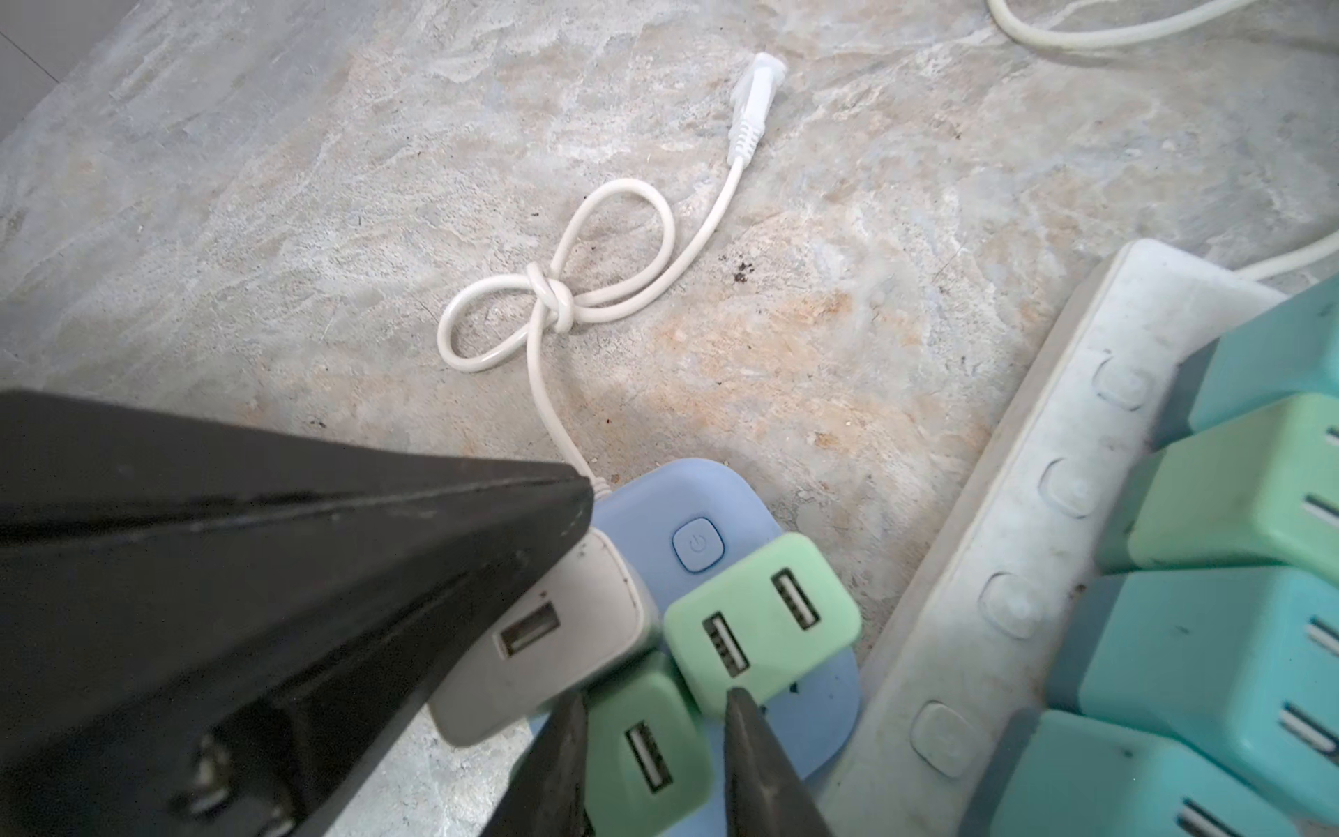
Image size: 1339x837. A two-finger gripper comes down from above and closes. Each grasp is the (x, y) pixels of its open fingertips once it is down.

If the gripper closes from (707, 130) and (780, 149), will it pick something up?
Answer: Yes

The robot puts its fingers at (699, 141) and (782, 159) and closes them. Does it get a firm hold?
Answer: Yes

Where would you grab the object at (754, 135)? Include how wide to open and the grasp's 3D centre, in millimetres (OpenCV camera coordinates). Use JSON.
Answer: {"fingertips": [[706, 144], [778, 156]], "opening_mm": 39, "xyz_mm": [49, -145, 248]}

